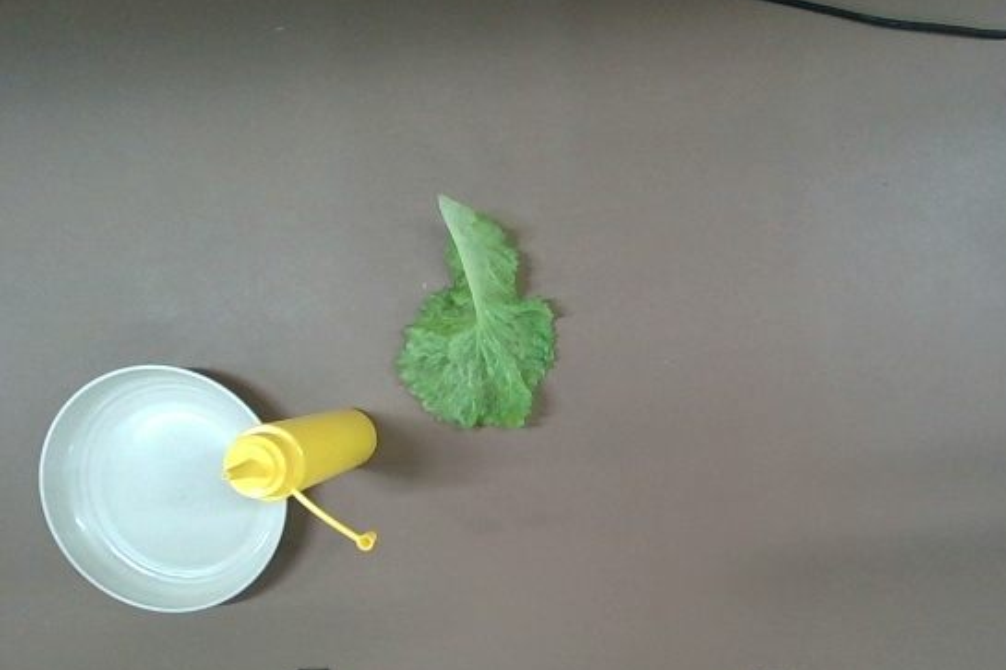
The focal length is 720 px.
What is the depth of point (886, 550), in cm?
56.2
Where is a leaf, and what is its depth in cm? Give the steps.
Position in the image: (477, 353)
Edge pixels: (458, 423), (507, 240)
Size in pixels = sqrt((507 - 458)^2 + (423 - 240)^2) = 189 px
Actual size ≈ 14.5 cm
Distance from the camera = focal length * actual size / size in pixels = 720 * 14.5 / 189 = 55.2 cm
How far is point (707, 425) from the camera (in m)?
0.556
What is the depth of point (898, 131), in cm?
52.1
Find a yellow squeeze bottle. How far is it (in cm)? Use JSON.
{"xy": [277, 460], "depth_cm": 41.9}
